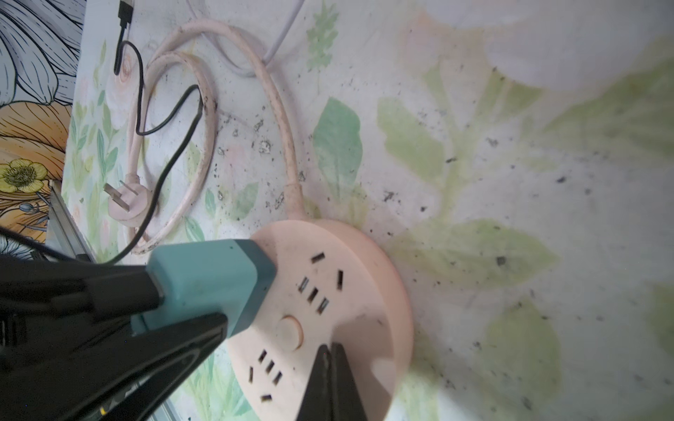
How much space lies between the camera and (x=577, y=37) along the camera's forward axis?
0.08 meters

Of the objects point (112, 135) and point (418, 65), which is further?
point (112, 135)

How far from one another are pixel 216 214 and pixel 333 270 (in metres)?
0.13

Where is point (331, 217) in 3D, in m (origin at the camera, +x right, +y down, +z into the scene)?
(0.000, -0.002, 0.133)

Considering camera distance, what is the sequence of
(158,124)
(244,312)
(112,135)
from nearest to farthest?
1. (244,312)
2. (158,124)
3. (112,135)

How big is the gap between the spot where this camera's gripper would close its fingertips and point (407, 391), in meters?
0.05

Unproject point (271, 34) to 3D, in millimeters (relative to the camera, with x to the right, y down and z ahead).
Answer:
(-39, -116, 156)

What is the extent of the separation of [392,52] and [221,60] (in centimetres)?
13.9

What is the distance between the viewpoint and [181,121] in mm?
212

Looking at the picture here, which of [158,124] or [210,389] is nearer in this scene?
[210,389]

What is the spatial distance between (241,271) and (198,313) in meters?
0.02

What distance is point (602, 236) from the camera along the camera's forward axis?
7.9 cm

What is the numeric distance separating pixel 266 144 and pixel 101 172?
0.30m

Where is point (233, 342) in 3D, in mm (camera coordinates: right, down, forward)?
(-54, 63, 132)

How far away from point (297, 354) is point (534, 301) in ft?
0.32

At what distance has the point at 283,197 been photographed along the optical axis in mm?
151

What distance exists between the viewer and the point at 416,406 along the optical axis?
0.11 meters

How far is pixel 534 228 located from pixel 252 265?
0.11m

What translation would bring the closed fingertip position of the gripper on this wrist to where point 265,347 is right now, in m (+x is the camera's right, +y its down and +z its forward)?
(-0.032, 0.008, 0.024)

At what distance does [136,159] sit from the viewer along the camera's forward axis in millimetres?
254

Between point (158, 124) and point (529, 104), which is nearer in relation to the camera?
point (529, 104)

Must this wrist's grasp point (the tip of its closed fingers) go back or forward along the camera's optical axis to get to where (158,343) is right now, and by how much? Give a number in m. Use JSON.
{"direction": "back", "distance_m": 0.021}

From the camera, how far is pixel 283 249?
0.368ft

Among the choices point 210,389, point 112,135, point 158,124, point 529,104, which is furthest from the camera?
point 112,135

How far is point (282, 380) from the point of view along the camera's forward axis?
0.370ft

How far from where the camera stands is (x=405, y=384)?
11.2cm

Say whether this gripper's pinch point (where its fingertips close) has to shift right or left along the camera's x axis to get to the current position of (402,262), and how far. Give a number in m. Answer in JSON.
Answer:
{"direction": "right", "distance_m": 0.035}
